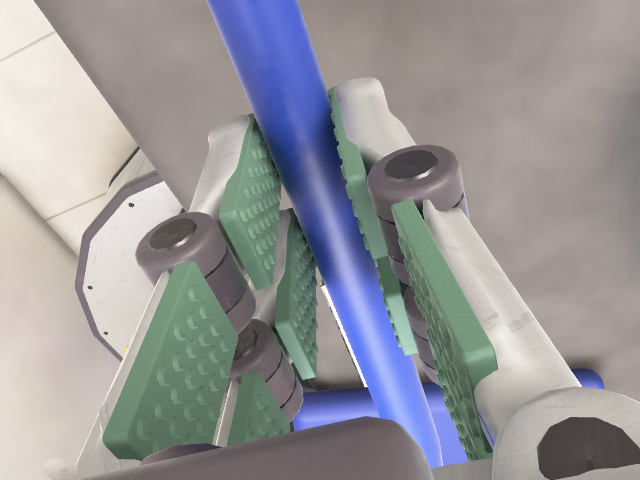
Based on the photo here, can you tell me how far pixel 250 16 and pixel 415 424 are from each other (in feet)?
0.471

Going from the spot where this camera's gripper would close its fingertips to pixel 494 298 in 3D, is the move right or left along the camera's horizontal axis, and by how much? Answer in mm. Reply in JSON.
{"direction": "right", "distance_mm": 21}

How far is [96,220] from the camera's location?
0.860 metres

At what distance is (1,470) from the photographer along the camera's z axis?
0.860 metres

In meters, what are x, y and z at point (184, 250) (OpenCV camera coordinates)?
(-0.023, 0.002, 0.094)

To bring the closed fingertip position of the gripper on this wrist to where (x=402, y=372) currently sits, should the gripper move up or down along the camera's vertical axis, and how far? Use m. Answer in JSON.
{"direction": "down", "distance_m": 0.048}

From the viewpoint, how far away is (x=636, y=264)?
303 millimetres

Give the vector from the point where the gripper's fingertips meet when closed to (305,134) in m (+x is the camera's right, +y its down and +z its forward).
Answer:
(-0.004, -0.018, -0.013)

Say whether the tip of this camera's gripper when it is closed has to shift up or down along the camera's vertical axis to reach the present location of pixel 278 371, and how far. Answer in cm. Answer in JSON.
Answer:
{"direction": "down", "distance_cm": 3.4}

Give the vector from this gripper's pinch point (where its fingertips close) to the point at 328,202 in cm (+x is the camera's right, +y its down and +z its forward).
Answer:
(0.1, -0.4, -0.2)

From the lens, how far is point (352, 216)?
0.139 m

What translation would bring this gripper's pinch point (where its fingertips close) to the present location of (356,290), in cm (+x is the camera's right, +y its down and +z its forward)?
(0.9, 2.0, 1.5)

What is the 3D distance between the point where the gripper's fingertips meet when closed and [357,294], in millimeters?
28

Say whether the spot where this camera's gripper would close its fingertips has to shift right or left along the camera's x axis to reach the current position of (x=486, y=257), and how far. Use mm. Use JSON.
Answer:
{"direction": "right", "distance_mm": 23}

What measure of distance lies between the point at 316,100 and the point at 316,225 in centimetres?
3.2

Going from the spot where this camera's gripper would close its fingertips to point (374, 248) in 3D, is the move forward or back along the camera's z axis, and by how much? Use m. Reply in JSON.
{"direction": "back", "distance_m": 0.029}

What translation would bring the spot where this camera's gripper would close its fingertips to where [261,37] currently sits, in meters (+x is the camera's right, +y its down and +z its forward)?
(-0.013, -0.035, -0.026)

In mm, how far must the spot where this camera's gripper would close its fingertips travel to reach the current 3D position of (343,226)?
6

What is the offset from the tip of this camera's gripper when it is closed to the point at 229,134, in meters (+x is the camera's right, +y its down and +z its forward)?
(-0.022, -0.019, -0.008)
